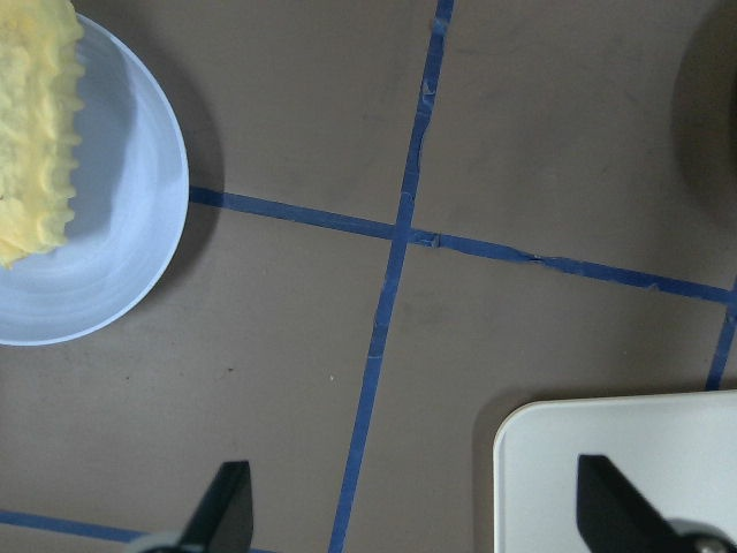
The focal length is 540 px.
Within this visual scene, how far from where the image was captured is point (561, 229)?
0.35 metres

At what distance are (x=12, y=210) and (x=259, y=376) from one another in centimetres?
17.2

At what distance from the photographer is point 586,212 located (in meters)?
0.35

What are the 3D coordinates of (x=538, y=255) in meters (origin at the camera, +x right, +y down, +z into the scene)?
(0.111, -0.014, 0.355)

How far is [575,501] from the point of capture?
378 millimetres

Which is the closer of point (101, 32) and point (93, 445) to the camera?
point (101, 32)

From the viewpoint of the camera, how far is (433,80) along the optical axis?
33.7cm

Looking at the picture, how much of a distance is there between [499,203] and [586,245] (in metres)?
0.07

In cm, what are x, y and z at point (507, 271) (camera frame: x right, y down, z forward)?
(9.0, -0.3, 35.6)

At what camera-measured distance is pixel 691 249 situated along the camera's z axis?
360mm

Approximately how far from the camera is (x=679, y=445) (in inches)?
14.76

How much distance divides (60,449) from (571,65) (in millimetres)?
419

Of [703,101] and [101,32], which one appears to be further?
[703,101]

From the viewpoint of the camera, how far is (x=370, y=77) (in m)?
0.34

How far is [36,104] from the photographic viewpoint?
0.28 m

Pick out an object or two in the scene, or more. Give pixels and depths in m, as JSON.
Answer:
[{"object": "bread", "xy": [36, 126], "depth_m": 0.281}]

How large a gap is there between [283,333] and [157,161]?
0.439 feet

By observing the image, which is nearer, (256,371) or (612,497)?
(612,497)
